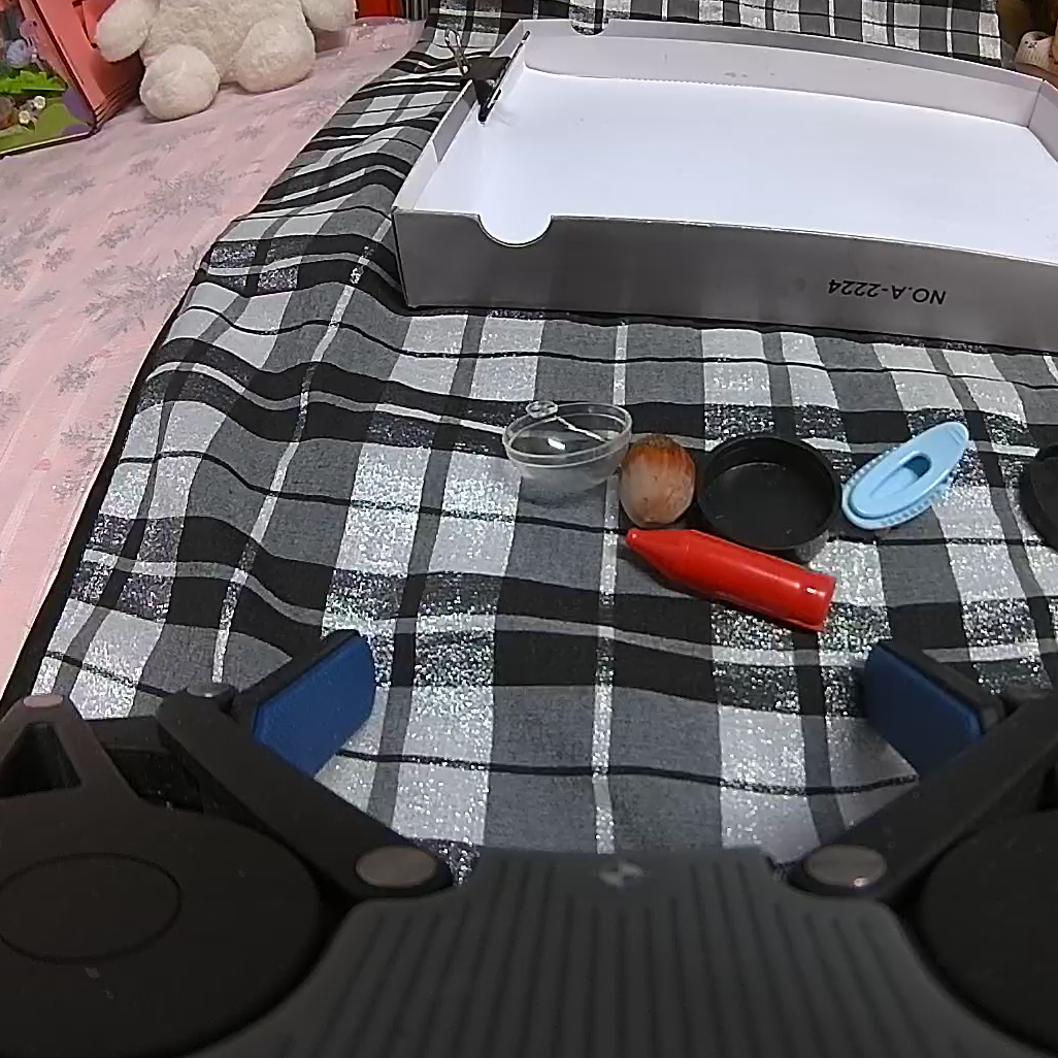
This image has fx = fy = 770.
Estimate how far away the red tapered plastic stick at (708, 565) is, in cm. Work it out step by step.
True size ≈ 4.6 cm
Edge pixels: (626, 537), (829, 607)
Size in pixels = √((829 - 626)² + (607 - 537)²) = 215 px
Depth = focal length · true size / size in pixels = 770 · 4.6 / 215 = 16.5 cm
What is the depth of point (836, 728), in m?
0.144
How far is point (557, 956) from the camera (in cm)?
5.0
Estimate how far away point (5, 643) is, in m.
0.144
